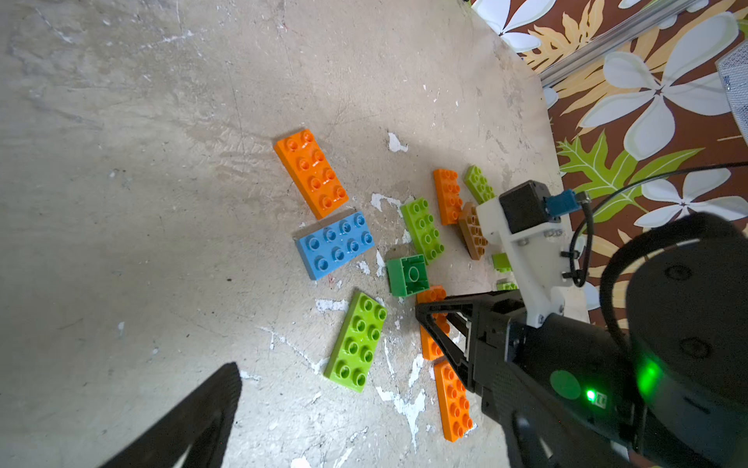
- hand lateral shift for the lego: Left 1.1 cm
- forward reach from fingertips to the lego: 8.3 cm
